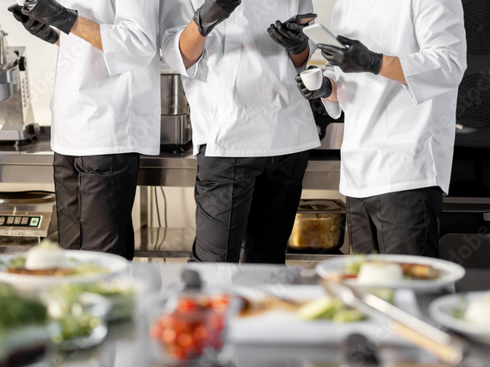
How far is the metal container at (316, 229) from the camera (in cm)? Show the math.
Endpoints: (291, 231), (345, 231)
Real span ≈ 19.9 cm
Span in pixels = 345 - 291 = 54 px
Focal length ≈ 760 px
Depth = focal length · real span / span in pixels = 760 · 19.9 / 54 = 280.1 cm
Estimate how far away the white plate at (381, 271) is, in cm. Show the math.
Endpoints: (316, 265), (461, 278)
Real span ≈ 24.6 cm
Span in pixels = √((461 - 316)² + (278 - 265)²) = 146 px
Depth = focal length · real span / span in pixels = 760 · 24.6 / 146 = 128.1 cm
